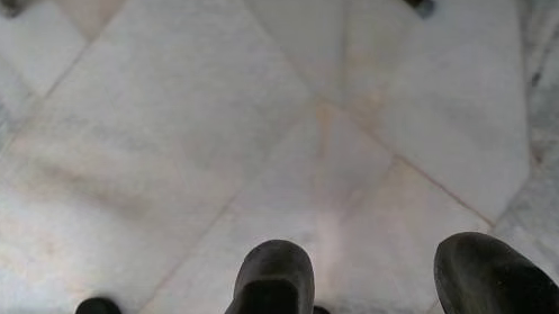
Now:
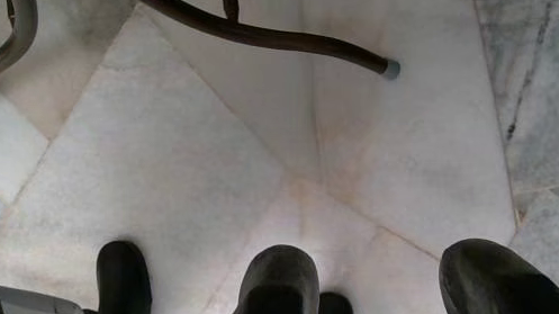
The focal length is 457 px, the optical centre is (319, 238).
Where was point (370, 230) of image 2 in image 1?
[387, 158]
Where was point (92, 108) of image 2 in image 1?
[133, 15]
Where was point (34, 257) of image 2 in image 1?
[58, 151]
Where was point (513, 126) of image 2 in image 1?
[538, 75]
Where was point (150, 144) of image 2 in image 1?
[184, 55]
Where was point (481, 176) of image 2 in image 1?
[502, 119]
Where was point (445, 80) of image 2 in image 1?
[476, 24]
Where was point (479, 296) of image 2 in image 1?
on the gripper
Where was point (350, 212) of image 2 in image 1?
[370, 139]
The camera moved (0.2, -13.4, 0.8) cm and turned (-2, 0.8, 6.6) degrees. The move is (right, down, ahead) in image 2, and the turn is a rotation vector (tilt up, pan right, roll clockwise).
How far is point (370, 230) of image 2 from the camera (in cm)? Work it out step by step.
In image 1: (387, 158)
Lens distortion: small
Corrected for the turn = (387, 158) rotated by (2, -0.8, -6.6) degrees = (370, 135)
Disparity in y = 135 - 230 = -95 px
Pixels from centre = 135 - 238 = -103 px
Depth = (focal length × move down - pixels from centre × move ahead) / disparity = (457 × (-13.4) - (-103) × 0.8) / (-95) = (-6123.8 - (-82.4)) / (-95) = -6041.4 / (-95) = 63.6 cm
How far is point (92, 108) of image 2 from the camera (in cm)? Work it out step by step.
In image 1: (133, 15)
Lens distortion: small
Corrected for the turn = (133, 15) rotated by (2, -0.8, -6.6) degrees = (96, 17)
Disparity in y = 17 - 108 = -91 px
Pixels from centre = 17 - 238 = -221 px
Depth = (focal length × move down - pixels from centre × move ahead) / disparity = (457 × (-13.4) - (-221) × 0.8) / (-91) = (-6123.8 - (-176.8)) / (-91) = -5947 / (-91) = 65.4 cm
